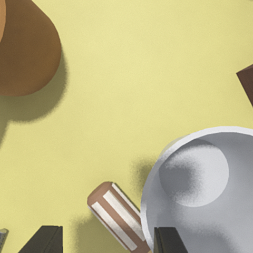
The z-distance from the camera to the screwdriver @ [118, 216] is nineteen centimetres.
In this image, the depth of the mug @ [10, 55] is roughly thirteen centimetres.
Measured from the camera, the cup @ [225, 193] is twenty centimetres away.
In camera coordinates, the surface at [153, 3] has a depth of twenty centimetres.
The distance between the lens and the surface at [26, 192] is twenty-one centimetres.
